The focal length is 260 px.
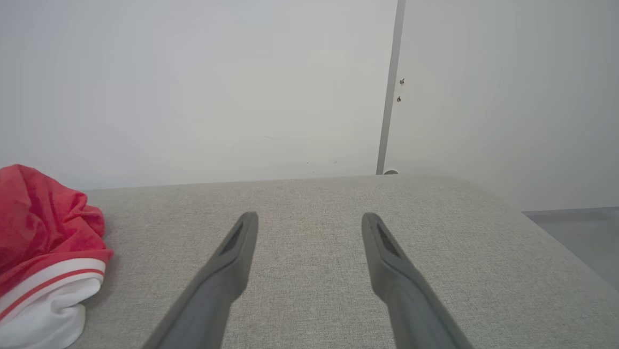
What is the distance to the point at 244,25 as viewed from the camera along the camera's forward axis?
48.6cm

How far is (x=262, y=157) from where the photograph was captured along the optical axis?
599mm

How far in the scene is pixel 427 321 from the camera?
0.062 metres

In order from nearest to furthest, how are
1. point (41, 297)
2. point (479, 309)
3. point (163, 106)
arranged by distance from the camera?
point (41, 297)
point (479, 309)
point (163, 106)

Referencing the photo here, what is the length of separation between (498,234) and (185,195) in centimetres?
40.4

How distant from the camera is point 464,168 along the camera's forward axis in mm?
717

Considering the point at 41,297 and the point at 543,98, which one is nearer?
the point at 41,297

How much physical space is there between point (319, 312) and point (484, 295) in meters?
0.145

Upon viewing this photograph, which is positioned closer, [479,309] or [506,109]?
[479,309]

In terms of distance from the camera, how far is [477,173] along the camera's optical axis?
28.56 inches

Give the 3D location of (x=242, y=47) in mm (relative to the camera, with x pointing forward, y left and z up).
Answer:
(502, 123, 233)

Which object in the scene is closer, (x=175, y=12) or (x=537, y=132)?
(x=175, y=12)

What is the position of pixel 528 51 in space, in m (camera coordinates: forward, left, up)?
(0.598, -0.494, 0.276)

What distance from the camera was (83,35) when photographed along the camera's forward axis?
465 millimetres

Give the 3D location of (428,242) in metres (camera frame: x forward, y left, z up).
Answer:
(0.277, -0.127, -0.072)

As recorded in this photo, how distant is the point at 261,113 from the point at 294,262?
1.261ft

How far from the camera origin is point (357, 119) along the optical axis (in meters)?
0.578

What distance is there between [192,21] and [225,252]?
0.521m

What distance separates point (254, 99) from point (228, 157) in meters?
0.141

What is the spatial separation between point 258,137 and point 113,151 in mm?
312

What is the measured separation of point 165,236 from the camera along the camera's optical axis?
0.280 m

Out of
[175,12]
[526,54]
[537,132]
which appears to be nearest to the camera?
[175,12]

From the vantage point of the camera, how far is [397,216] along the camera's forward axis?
1.049ft
